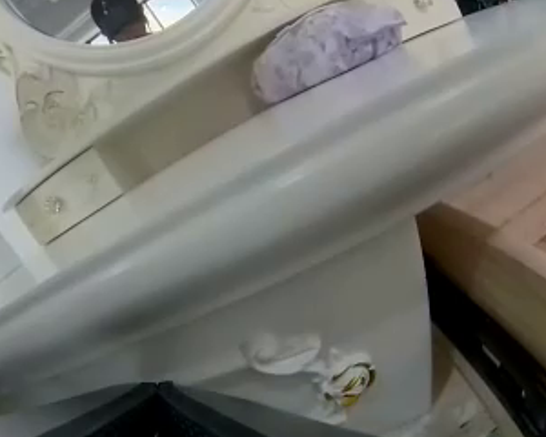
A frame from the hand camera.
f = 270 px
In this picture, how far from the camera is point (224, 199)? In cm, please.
6.3 centimetres
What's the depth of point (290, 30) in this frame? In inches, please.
10.8 inches
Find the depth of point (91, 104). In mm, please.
362 millimetres
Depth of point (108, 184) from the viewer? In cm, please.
31.0 centimetres
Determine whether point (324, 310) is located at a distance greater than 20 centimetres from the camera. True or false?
false
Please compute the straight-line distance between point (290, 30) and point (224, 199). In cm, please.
28.8 centimetres
